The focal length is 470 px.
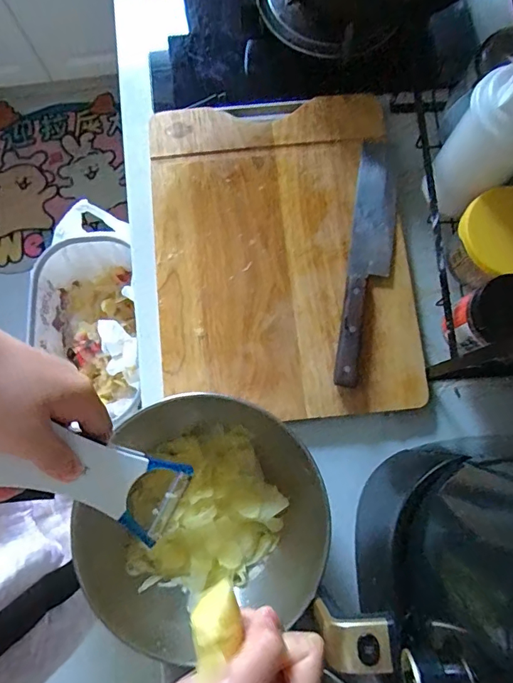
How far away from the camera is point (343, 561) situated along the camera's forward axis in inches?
17.79

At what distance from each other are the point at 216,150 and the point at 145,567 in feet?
1.524

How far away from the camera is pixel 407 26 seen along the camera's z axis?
54.2 cm

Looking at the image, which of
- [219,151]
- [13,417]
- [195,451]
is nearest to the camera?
[13,417]

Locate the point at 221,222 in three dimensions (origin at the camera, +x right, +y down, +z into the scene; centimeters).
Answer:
(-4.1, -13.8, 53.7)

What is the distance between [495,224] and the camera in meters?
0.444

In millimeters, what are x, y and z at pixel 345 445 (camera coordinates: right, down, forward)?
(96, 113, 504)

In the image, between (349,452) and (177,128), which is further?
(177,128)

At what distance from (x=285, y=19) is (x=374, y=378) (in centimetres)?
48.2

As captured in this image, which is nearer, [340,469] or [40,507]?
[340,469]

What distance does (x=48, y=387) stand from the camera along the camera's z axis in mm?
258

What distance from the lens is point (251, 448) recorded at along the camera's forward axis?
482 millimetres

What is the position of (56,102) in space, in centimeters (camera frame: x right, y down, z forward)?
(-64.8, -77.6, 151.2)

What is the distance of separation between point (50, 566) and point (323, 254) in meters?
0.422

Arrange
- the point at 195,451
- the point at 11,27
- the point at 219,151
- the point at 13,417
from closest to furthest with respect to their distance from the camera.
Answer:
the point at 13,417 < the point at 195,451 < the point at 219,151 < the point at 11,27

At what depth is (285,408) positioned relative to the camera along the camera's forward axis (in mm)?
491

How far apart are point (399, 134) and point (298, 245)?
0.197 meters

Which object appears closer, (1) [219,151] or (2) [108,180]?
(1) [219,151]

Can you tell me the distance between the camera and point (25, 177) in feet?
4.826

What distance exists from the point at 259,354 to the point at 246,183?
0.672 ft

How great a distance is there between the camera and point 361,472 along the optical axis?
49.5 centimetres

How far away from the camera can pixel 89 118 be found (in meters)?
1.505

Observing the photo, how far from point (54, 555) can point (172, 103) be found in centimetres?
55.1
